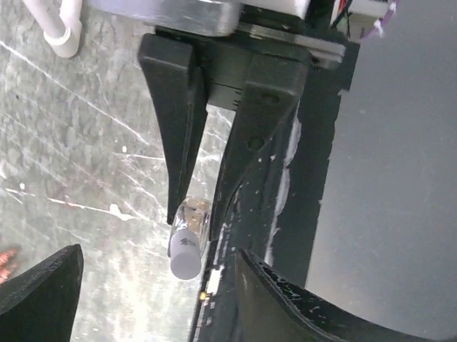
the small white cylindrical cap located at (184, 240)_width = 1.6 cm
